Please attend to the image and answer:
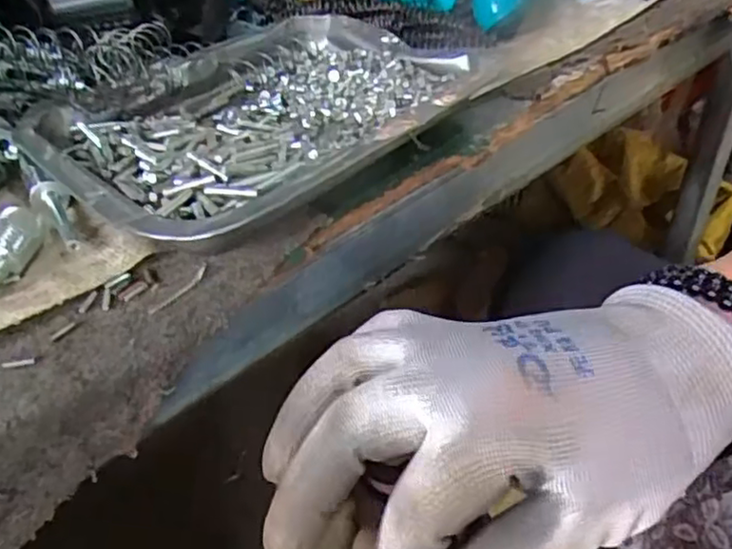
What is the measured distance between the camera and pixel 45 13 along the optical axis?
1.409 feet

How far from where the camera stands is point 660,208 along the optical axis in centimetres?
104.0

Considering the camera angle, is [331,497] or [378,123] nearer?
[331,497]

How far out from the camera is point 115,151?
1.197ft

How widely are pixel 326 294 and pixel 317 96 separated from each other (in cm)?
14.6

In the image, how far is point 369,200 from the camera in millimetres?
357

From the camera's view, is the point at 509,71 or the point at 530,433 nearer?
the point at 530,433

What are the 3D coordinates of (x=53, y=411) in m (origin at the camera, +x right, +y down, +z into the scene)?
(-0.120, 0.053, 0.249)

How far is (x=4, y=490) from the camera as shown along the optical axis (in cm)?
23.9

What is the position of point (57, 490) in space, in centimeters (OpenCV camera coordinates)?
(-12.6, 8.9, 26.4)

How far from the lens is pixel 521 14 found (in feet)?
1.780

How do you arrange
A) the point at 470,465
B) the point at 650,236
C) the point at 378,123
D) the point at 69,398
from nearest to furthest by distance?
the point at 470,465
the point at 69,398
the point at 378,123
the point at 650,236

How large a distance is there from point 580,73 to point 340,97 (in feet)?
0.582

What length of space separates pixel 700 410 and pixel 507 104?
28.7cm

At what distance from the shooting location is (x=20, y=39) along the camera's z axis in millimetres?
410

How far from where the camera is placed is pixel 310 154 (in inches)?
14.32

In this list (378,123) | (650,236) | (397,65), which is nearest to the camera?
(378,123)

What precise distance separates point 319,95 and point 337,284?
0.139 m

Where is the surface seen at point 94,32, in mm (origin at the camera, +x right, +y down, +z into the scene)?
(-179, -159, 435)

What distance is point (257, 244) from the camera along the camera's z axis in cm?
32.1

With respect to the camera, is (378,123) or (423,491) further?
(378,123)

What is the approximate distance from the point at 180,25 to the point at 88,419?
0.335m

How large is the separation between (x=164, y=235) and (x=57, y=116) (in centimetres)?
15.8
